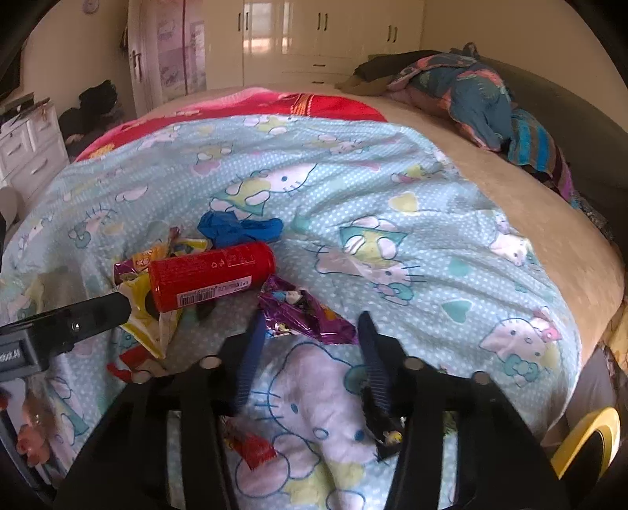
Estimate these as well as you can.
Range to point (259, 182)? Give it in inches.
~10.6in
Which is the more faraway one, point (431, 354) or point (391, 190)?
point (391, 190)
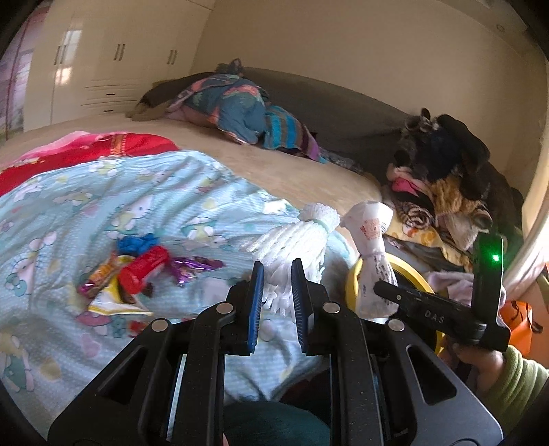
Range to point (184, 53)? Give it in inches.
~82.8in
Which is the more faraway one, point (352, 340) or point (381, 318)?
point (381, 318)
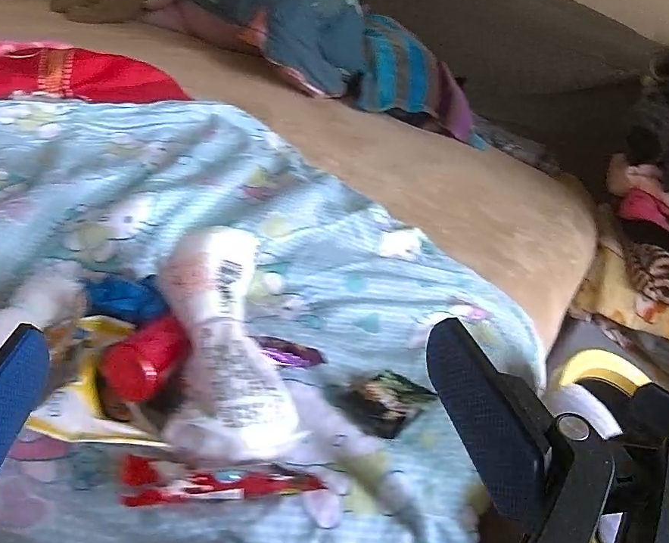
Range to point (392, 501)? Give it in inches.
~10.6in
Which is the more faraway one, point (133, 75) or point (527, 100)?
point (527, 100)
